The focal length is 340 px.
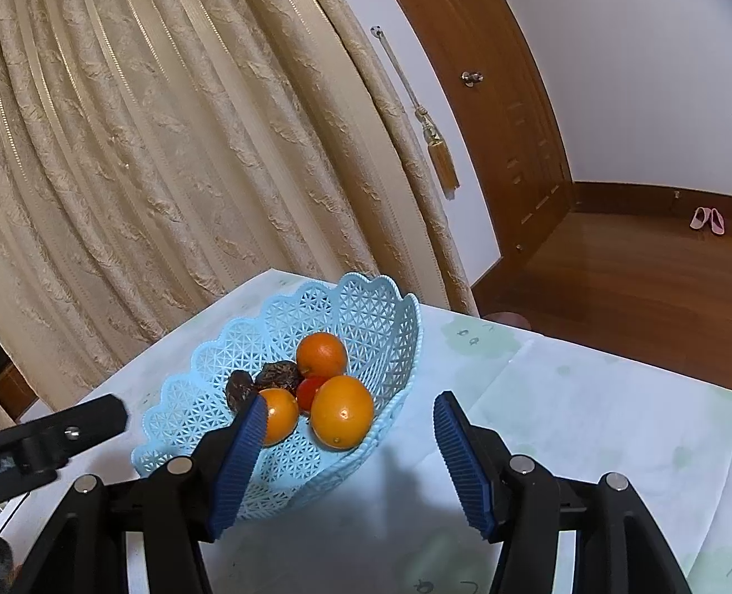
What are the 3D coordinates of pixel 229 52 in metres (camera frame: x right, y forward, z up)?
(-0.327, 0.641, 0.617)

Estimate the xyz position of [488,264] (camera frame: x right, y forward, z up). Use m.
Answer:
(0.538, 1.430, 0.145)

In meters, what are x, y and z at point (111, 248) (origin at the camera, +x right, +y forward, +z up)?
(-0.508, 0.544, 0.104)

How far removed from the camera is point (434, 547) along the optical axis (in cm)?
11.9

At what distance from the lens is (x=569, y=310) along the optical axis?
1.248 meters

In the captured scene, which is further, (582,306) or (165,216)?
(582,306)

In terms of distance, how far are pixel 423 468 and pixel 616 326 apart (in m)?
1.299

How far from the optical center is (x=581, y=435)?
0.134m

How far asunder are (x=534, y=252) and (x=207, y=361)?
1.783 metres

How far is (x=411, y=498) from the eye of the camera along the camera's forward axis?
146mm

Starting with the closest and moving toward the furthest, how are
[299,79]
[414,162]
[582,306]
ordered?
[299,79] < [414,162] < [582,306]

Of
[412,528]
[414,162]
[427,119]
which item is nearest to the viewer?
[412,528]

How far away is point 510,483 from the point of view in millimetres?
69

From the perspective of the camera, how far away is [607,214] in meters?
1.732

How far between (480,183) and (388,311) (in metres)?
1.295

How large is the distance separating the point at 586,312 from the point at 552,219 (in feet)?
2.561

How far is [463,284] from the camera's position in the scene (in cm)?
106.7

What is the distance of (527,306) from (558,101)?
1.360 m

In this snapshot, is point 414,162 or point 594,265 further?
point 594,265

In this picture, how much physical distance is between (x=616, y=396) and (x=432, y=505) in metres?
0.112

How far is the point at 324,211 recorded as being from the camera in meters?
0.842

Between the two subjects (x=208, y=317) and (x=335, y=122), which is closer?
(x=208, y=317)

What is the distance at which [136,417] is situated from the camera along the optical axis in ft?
1.108
